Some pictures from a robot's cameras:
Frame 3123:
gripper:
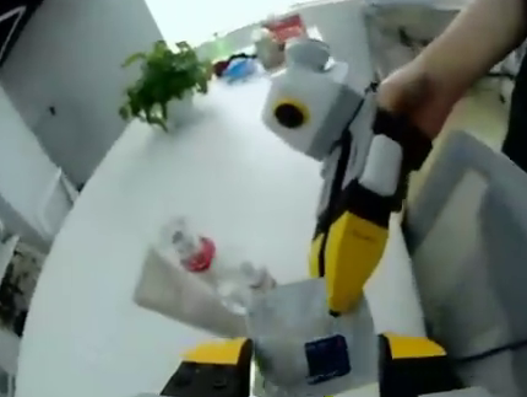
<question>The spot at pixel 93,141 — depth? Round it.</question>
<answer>269cm</answer>
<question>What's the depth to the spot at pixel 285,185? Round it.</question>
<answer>49cm</answer>
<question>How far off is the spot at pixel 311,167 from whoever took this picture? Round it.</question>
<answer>50cm</answer>
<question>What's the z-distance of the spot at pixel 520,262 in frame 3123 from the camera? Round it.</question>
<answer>16cm</answer>
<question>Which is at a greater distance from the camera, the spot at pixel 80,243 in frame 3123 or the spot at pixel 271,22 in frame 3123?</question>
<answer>The spot at pixel 271,22 in frame 3123</answer>
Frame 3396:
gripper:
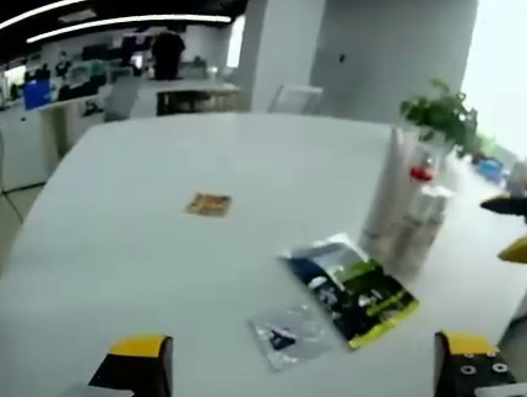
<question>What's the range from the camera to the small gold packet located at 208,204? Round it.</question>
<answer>43cm</answer>
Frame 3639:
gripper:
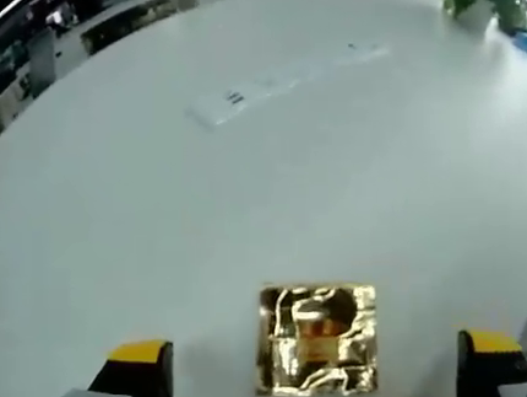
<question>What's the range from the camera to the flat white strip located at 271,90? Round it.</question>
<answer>26cm</answer>
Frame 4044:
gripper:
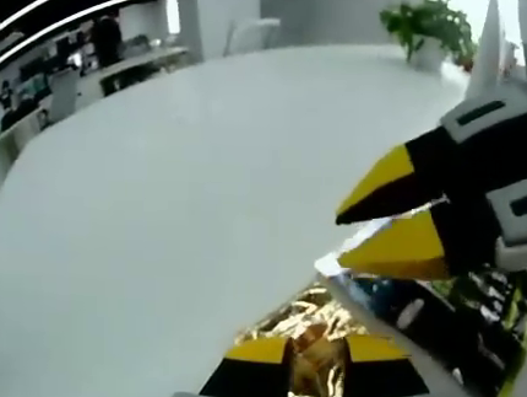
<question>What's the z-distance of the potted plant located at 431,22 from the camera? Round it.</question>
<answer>58cm</answer>
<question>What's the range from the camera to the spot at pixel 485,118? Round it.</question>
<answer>8cm</answer>
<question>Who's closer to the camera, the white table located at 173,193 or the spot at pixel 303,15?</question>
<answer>The white table located at 173,193</answer>
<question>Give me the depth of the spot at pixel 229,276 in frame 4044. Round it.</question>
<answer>17cm</answer>
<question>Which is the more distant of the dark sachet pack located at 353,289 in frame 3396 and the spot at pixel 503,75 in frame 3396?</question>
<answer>The spot at pixel 503,75 in frame 3396</answer>
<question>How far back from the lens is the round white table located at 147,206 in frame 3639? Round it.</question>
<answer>19cm</answer>
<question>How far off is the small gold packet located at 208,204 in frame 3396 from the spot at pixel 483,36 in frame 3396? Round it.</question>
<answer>280cm</answer>
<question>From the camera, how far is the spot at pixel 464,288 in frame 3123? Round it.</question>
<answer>23cm</answer>
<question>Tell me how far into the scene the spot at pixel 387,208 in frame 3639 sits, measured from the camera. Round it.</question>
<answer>16cm</answer>
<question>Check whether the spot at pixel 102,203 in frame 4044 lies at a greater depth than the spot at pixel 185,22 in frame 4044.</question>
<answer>Nope</answer>
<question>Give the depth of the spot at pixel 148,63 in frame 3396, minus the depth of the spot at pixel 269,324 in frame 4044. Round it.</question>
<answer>344cm</answer>
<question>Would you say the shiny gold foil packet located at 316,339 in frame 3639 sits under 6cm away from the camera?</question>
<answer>Nope</answer>
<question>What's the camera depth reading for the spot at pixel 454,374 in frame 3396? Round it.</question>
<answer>6cm</answer>
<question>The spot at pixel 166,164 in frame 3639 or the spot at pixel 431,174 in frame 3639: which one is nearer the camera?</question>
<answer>The spot at pixel 431,174 in frame 3639</answer>
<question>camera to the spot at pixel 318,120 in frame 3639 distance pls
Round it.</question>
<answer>22cm</answer>
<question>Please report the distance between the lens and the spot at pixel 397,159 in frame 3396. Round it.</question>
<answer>28cm</answer>
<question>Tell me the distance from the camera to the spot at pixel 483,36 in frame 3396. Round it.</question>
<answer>142cm</answer>
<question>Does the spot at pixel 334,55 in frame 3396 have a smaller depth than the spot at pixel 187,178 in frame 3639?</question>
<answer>Nope</answer>
